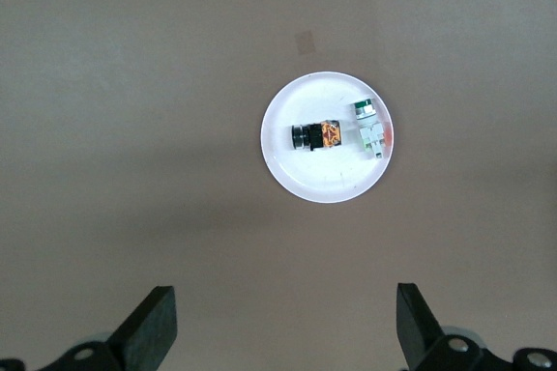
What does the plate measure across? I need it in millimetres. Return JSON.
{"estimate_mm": 186}
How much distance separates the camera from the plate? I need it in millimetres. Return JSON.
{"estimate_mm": 546}
